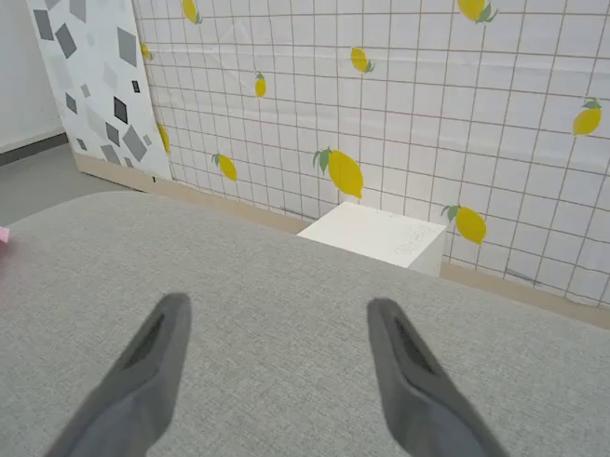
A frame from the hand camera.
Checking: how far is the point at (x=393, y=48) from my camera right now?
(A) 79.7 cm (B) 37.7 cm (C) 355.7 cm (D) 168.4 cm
A
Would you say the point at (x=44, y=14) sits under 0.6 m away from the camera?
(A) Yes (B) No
B
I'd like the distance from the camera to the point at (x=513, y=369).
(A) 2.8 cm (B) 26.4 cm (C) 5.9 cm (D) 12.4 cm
B
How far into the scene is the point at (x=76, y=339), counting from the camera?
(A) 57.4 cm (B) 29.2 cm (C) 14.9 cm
B
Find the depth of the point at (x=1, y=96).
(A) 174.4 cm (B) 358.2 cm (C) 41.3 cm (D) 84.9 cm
A
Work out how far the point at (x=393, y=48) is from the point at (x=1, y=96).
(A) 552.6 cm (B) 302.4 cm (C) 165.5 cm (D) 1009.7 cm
C
